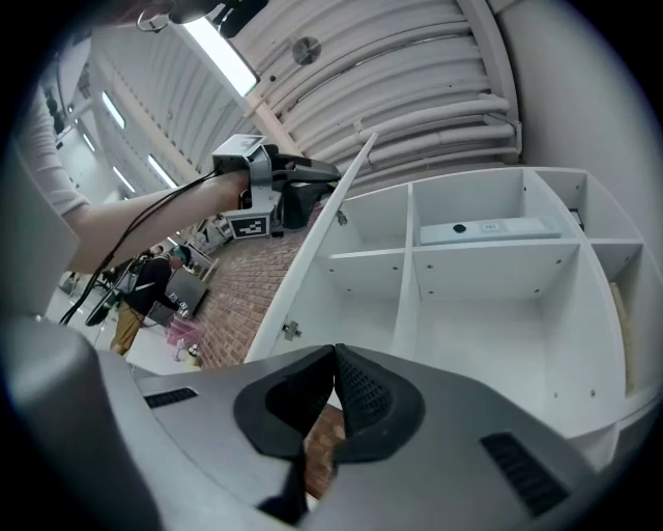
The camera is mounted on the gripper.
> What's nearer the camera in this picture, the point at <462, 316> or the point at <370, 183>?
The point at <462, 316> is nearer.
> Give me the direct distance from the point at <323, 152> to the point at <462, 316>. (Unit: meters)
Roughly 1.5 m.
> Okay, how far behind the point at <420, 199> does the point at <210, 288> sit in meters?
Looks like 1.6 m.
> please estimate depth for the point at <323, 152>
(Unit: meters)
I'd estimate 1.2 m.
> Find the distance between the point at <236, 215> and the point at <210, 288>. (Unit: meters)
Roughly 2.9 m.
